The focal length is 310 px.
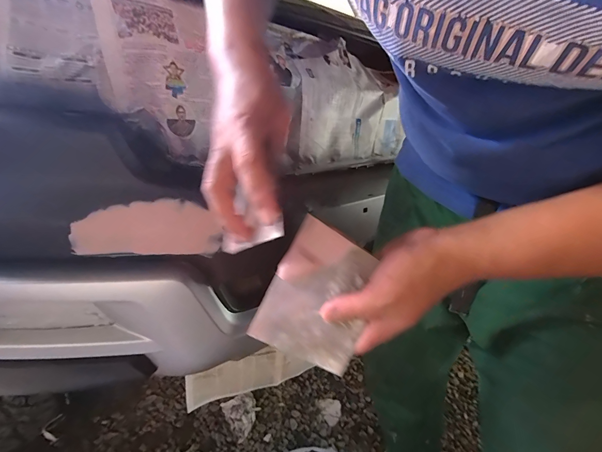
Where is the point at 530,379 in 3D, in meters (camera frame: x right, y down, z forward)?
(0.275, 0.184, 0.372)

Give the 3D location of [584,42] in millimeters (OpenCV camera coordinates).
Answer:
(147, -95, 161)

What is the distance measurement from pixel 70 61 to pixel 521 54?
486 mm

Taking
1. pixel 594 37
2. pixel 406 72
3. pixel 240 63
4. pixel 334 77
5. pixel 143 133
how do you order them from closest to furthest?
pixel 594 37 < pixel 406 72 < pixel 240 63 < pixel 143 133 < pixel 334 77

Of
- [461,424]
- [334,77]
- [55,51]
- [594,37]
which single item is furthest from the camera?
[461,424]

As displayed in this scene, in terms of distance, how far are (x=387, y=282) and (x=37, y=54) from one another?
501 millimetres

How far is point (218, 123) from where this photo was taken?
276 mm

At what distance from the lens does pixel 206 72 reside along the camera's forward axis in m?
0.480

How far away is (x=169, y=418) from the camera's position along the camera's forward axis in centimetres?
104.6

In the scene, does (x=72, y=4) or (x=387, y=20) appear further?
(x=72, y=4)

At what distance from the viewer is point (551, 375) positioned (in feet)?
1.168

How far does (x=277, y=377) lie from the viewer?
97.7cm

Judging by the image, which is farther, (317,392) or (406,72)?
(317,392)

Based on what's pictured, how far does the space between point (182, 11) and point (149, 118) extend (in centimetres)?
16.2

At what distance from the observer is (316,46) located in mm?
702

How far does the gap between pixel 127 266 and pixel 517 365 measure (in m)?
0.546

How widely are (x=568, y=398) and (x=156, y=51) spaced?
663 millimetres

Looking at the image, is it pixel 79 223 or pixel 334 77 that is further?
pixel 334 77

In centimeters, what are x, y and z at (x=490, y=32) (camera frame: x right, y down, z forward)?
(11.1, -11.3, 18.1)

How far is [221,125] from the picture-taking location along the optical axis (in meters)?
0.269

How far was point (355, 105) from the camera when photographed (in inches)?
28.15

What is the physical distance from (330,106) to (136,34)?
0.378m

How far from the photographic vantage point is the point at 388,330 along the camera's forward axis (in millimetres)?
252
